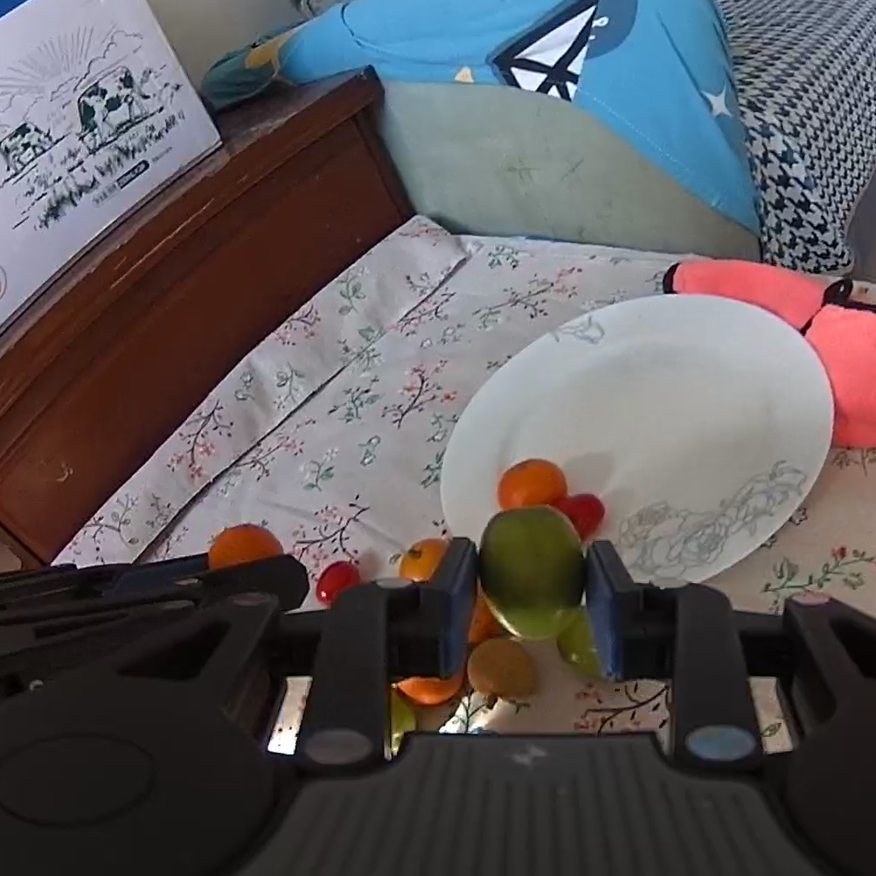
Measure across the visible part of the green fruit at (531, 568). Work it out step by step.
Real size ≈ 2.9 cm
Edge pixels: (531, 506), (531, 638)
Apparent size = 638 − 506 = 132 px
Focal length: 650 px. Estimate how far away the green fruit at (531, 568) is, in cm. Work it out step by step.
Depth = focal length × real size ÷ apparent size = 650 × 2.9 ÷ 132 = 14.3 cm
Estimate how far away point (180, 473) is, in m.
0.42
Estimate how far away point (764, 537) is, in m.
0.25
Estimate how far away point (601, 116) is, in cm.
41.2
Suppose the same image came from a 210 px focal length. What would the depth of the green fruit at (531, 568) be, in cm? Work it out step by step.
Depth = focal length × real size ÷ apparent size = 210 × 2.9 ÷ 132 = 4.6 cm
